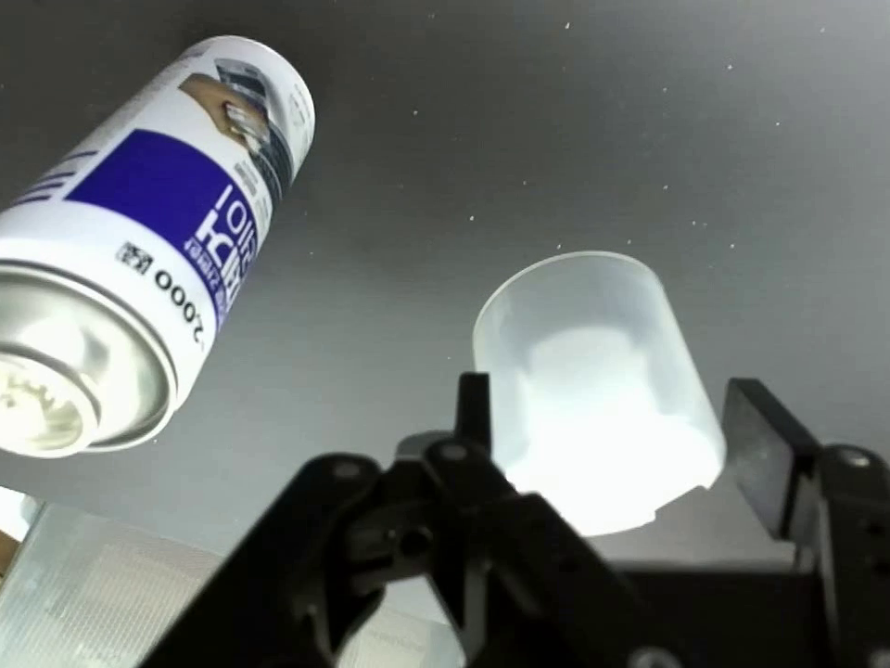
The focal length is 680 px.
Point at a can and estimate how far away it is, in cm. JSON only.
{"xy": [70, 312], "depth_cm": 15.1}
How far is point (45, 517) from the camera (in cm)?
59.5
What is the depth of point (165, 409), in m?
0.17
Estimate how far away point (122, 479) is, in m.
0.45
